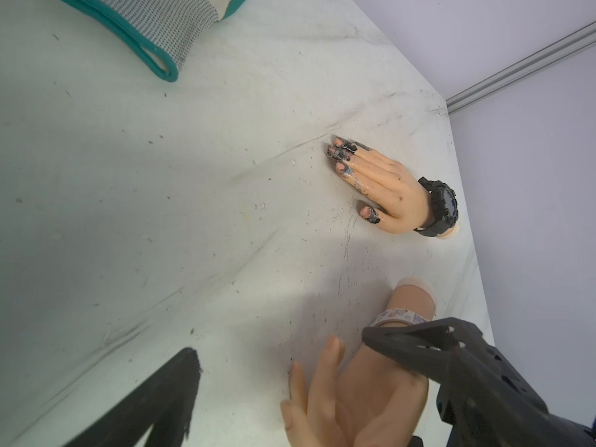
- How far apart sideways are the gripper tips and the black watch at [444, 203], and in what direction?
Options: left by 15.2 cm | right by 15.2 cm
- right by 15.2 cm
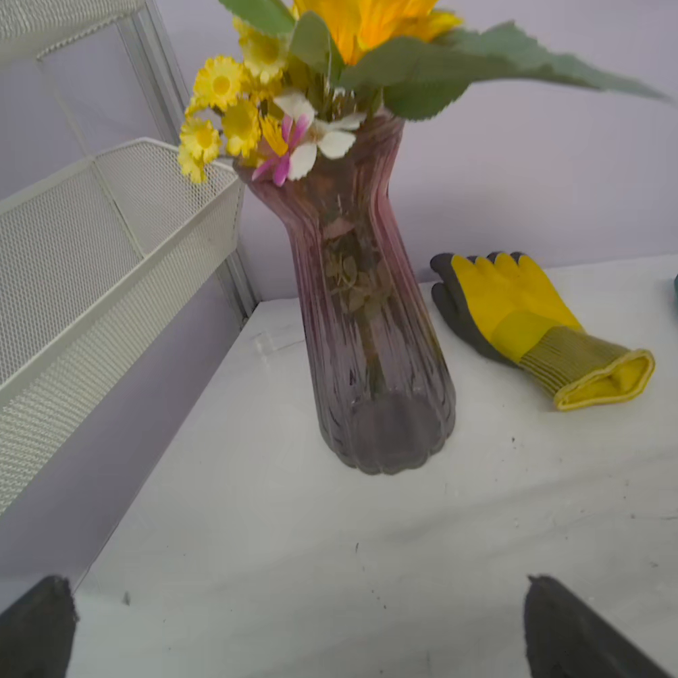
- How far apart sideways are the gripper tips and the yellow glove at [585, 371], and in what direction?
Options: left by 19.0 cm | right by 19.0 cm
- right by 19.0 cm
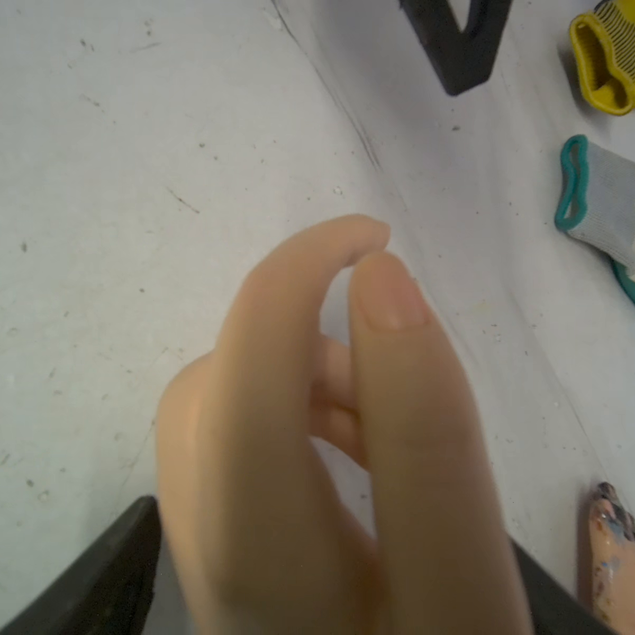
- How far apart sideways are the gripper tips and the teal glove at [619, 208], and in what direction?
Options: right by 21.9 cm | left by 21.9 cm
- right by 21.9 cm
